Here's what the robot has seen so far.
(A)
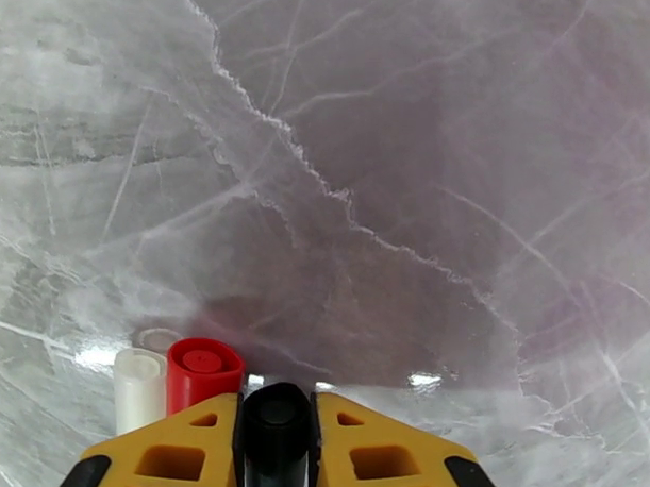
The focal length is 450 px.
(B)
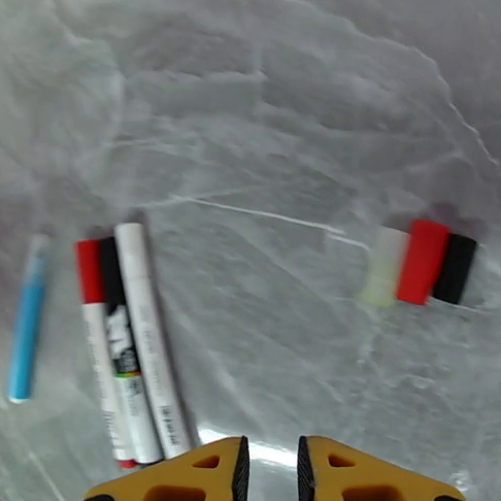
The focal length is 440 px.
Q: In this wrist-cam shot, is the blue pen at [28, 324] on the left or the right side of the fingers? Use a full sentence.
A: Measured against the claw, the blue pen at [28, 324] lies left.
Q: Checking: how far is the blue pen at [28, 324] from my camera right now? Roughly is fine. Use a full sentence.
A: Judging by eye, the blue pen at [28, 324] is 27 centimetres from the camera.
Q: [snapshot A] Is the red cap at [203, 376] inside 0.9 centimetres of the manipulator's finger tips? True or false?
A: False.
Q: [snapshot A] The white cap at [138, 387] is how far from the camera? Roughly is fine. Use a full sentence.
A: The depth of the white cap at [138, 387] is 10 centimetres.
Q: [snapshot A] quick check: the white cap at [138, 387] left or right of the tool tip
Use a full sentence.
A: Relative to my fingers, the white cap at [138, 387] is on my left.
